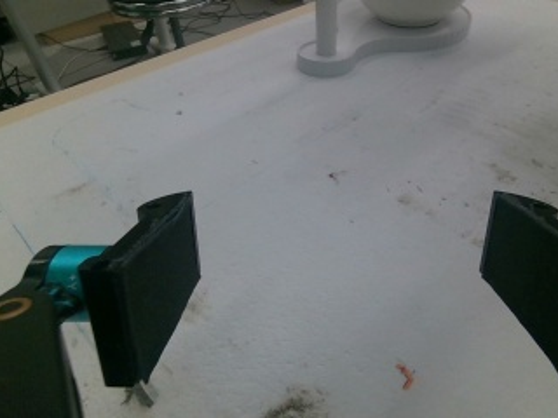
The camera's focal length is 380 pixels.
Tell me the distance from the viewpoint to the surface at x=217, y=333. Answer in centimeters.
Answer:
18.3 centimeters
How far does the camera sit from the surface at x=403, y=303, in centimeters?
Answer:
18.6 centimeters
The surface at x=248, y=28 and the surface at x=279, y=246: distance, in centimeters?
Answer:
35.4 centimeters
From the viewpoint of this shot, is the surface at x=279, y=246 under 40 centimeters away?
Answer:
yep
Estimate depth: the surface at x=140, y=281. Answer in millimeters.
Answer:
75 millimeters
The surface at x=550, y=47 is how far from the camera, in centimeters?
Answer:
38.8 centimeters
